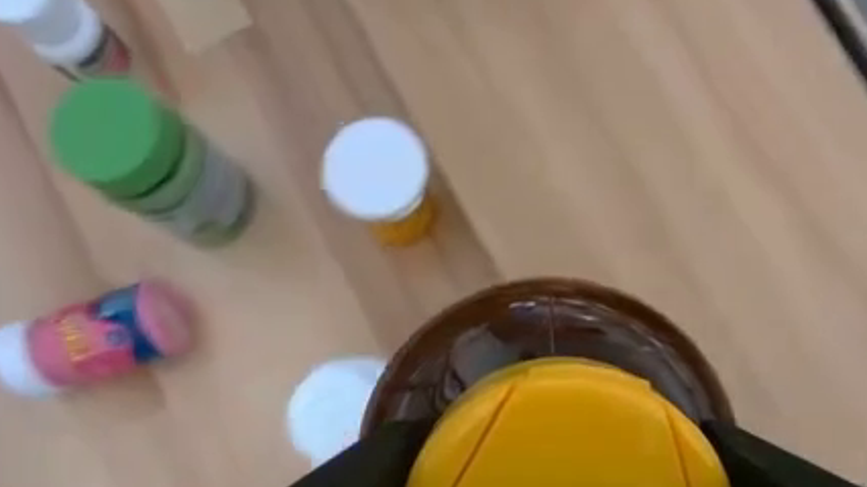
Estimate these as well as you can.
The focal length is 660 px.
width of the white cap @ x=377, y=157 in scene	0.05 m
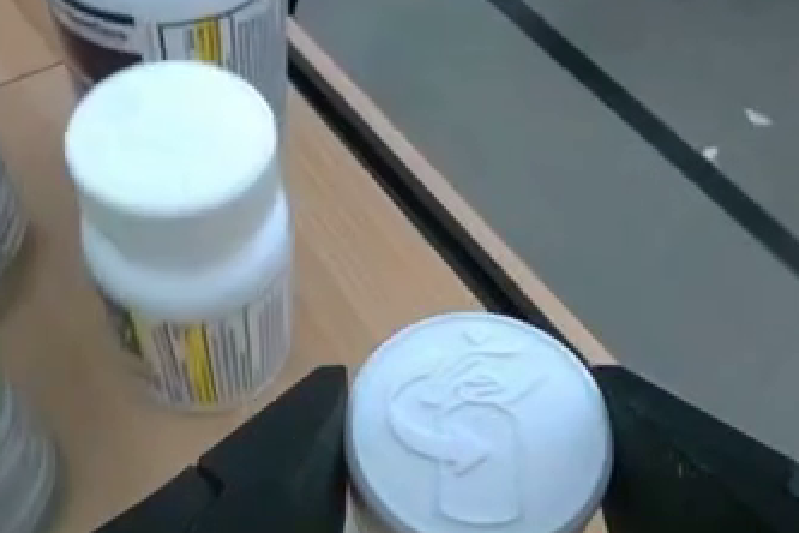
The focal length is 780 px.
width of the white-capped bottle @ x=173, y=128 in scene	0.05 m
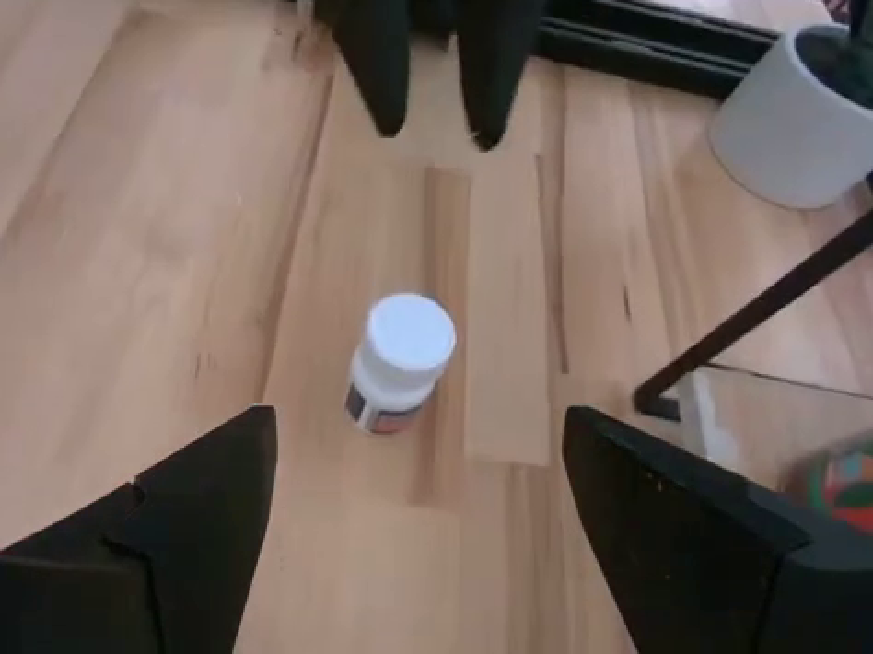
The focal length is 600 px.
width of the smaller white bottle in scene	0.03 m
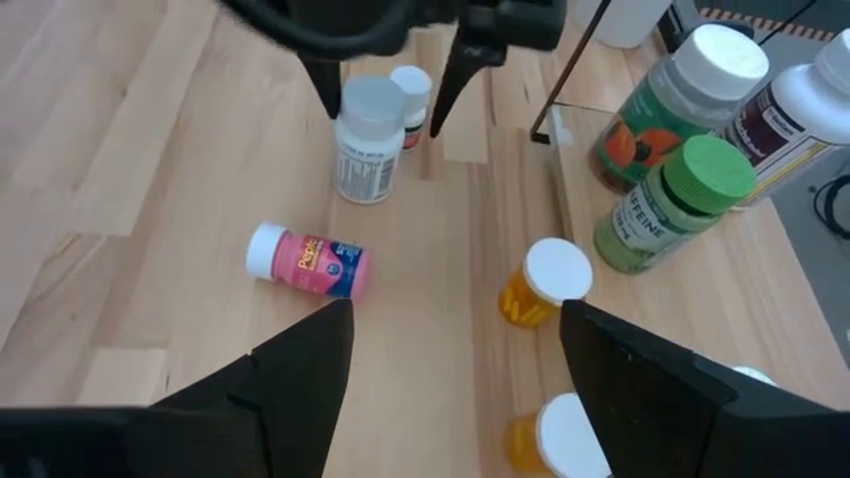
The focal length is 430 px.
width of the pink bottle @ x=320, y=264 in scene	0.04 m
